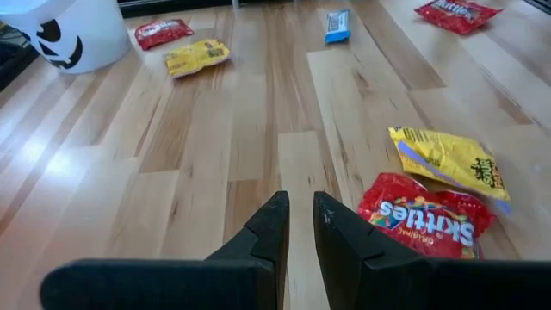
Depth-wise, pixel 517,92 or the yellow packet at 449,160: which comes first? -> It's the yellow packet at 449,160.
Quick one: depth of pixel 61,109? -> Somewhere near 33 cm.
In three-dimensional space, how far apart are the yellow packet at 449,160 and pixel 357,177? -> Just about 6 cm.
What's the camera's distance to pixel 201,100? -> I'd estimate 31 cm.
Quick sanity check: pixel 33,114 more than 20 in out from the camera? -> No.
